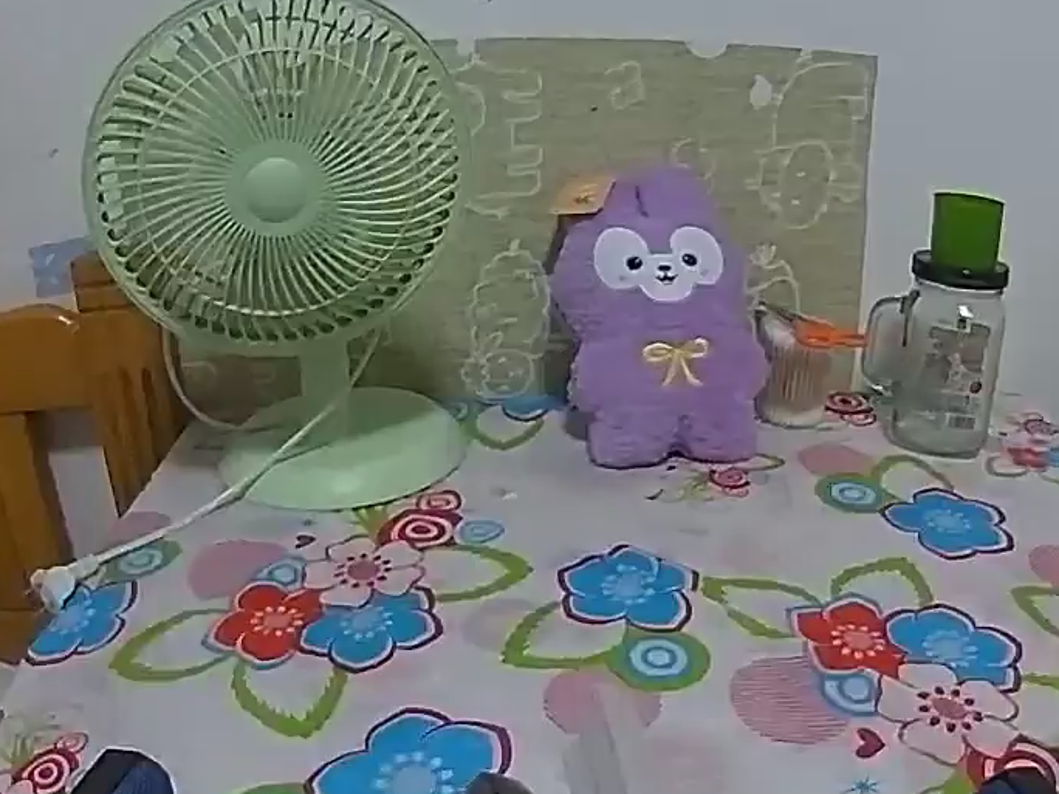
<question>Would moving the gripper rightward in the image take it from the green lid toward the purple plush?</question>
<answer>no</answer>
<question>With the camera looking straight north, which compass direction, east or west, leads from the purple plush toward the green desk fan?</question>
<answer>west</answer>
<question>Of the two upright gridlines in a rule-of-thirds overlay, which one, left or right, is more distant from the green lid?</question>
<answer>left</answer>
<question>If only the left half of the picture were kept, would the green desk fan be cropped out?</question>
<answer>no</answer>
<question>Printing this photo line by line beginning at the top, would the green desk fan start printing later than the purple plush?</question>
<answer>no</answer>
